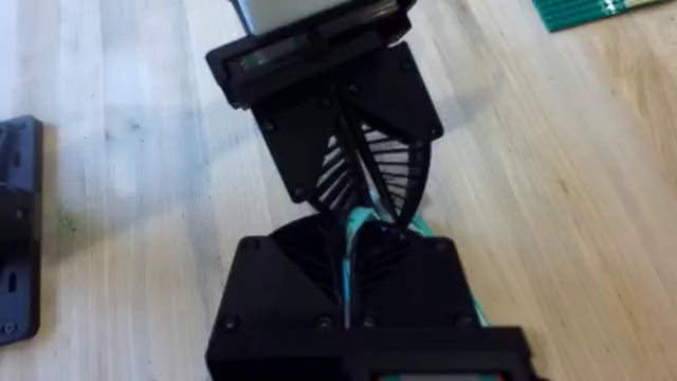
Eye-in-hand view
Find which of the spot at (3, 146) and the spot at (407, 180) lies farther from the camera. The farther one is the spot at (3, 146).
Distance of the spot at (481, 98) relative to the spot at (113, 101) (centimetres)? Somewhere around 34.4 centimeters.
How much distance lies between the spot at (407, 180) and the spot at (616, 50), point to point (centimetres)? Approximately 27.9 centimeters.
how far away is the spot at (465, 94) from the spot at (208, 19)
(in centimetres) Roughly 26.6 centimeters in a straight line.
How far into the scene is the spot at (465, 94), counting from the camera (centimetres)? Maybe 34.7 centimeters.
